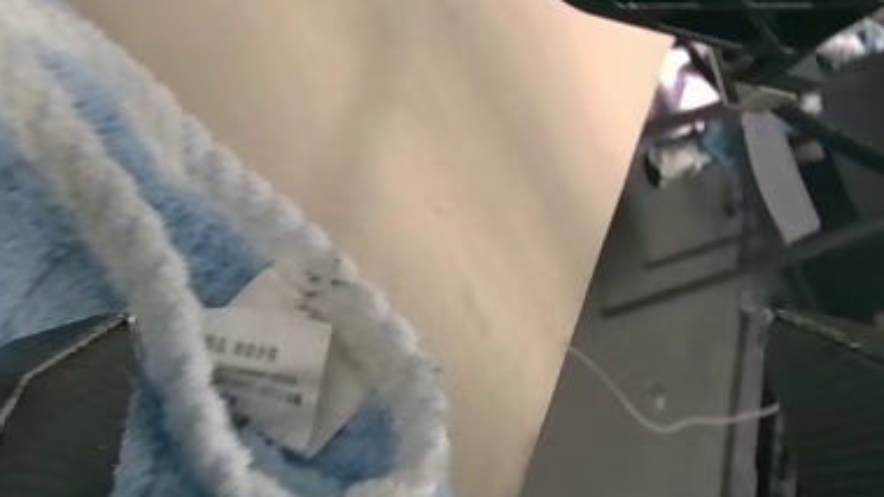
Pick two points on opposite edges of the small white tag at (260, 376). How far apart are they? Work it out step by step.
Actual size ~ 1.6 cm
Edge pixels: (253, 427), (270, 311)
Size in the image = sqrt((270 - 253)**2 + (427 - 311)**2) = 117 px
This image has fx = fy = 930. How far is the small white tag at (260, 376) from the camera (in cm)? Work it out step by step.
Distance = focal length * actual size / size in the image = 930 * 1.6 / 117 = 12.7 cm
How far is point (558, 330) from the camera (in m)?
0.275
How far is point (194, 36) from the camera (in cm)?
17.6
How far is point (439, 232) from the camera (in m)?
0.233
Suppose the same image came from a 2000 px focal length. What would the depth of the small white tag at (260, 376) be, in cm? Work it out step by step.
Distance = focal length * actual size / size in the image = 2000 * 1.6 / 117 = 27.4 cm
